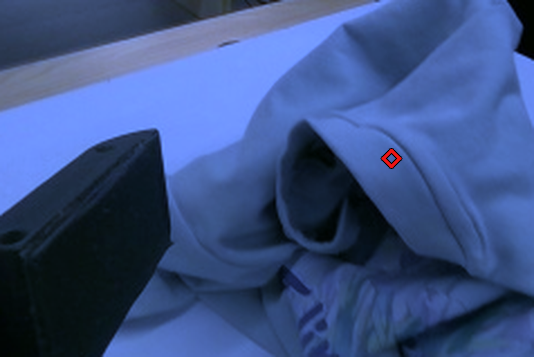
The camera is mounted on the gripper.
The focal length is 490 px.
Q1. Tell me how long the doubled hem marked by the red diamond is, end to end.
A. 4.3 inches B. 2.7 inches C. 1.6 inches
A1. B.

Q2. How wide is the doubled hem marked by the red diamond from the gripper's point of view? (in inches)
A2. 0.7 inches

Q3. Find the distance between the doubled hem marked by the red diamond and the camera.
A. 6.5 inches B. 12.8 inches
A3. A.

